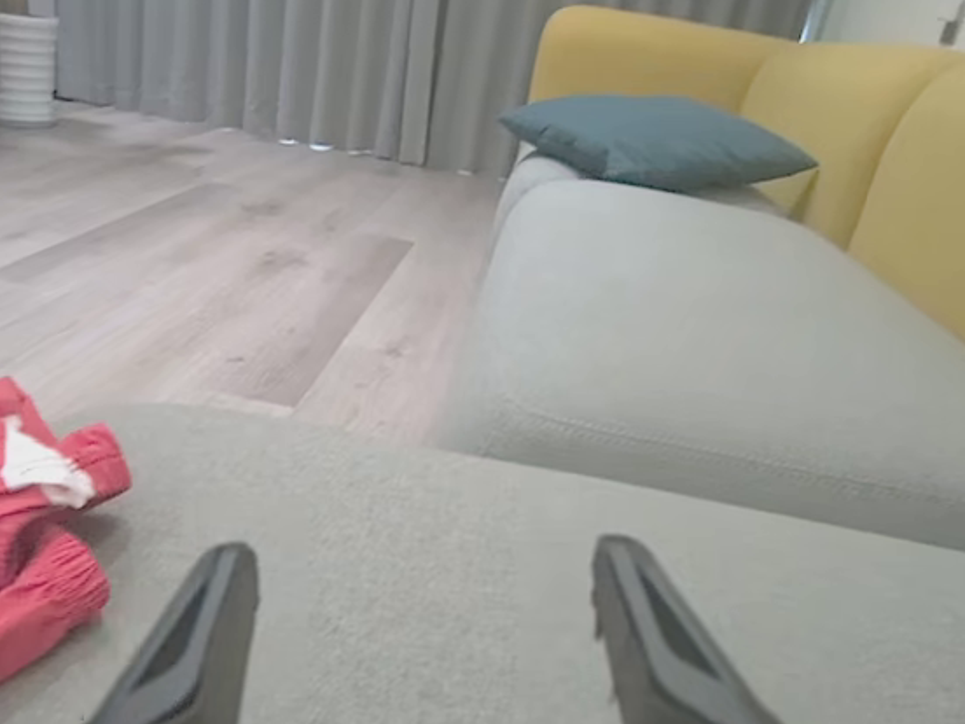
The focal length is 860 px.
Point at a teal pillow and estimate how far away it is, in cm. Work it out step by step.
Pixel: (665, 142)
Edge pixels: (526, 140), (799, 147)
Size in pixels = sqrt((799 - 526)^2 + (147 - 140)^2) = 273 px
Physical size ≈ 53.9 cm
Distance from the camera = focal length * physical size / size in pixels = 860 * 53.9 / 273 = 169.8 cm
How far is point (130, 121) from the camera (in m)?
3.484
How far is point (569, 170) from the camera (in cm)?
169.8
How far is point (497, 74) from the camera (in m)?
3.451
